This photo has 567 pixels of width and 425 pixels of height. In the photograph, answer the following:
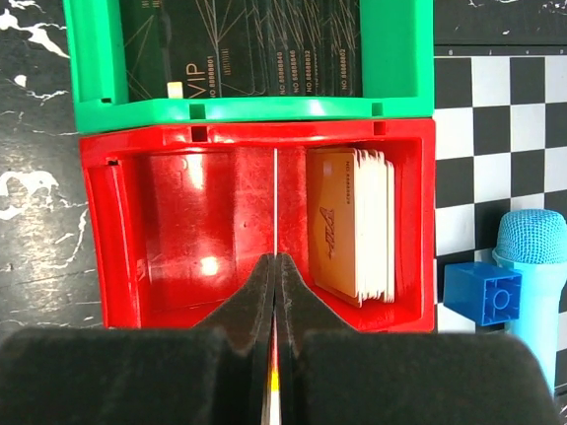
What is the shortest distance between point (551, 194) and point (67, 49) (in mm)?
363

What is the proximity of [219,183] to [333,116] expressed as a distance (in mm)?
94

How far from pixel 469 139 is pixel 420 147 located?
0.102 m

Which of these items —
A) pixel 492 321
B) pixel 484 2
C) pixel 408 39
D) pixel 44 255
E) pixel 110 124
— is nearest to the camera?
pixel 110 124

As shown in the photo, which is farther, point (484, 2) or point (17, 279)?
point (484, 2)

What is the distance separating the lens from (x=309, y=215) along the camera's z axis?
0.267m

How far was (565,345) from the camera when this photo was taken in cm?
34.1

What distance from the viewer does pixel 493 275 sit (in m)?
0.254

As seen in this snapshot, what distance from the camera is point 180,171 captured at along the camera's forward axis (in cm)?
23.9

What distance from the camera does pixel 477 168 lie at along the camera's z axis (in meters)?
0.288

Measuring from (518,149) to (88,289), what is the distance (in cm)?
32.2

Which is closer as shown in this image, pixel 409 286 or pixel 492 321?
pixel 409 286

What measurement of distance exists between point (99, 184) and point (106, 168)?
0.011 m

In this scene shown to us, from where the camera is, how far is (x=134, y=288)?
19.9cm

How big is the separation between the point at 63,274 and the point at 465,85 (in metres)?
0.297

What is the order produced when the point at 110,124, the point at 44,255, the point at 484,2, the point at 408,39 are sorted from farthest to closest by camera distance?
the point at 484,2
the point at 44,255
the point at 408,39
the point at 110,124

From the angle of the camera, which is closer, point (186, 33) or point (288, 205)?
point (186, 33)

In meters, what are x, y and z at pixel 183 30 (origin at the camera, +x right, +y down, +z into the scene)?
(-0.057, -0.104, 0.219)

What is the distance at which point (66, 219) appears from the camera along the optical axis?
0.741 feet

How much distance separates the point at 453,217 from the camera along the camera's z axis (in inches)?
11.28

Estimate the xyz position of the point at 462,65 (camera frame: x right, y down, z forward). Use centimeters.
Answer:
(12.8, -10.5, 27.5)

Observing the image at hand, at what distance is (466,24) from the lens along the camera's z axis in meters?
0.293

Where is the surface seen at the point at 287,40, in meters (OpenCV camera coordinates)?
(0.002, -0.103, 0.232)
